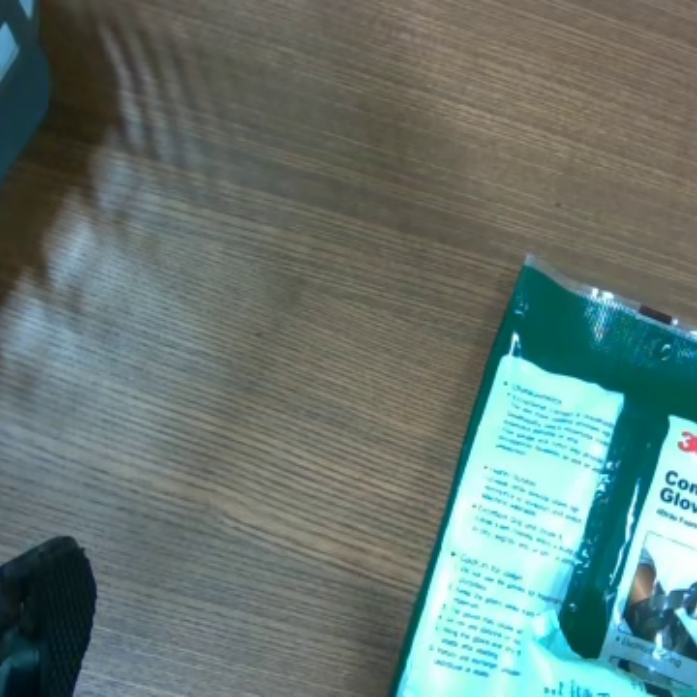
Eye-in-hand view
How far forward must the end effector still travel before its fingertips draw level with the glove pack located at (634,504) (inches)?

4.6 inches ahead.

What lateral offset separates the glove pack located at (634,504) from the gripper's fingertips (inches)?

It comes to 3.2 inches to the right.

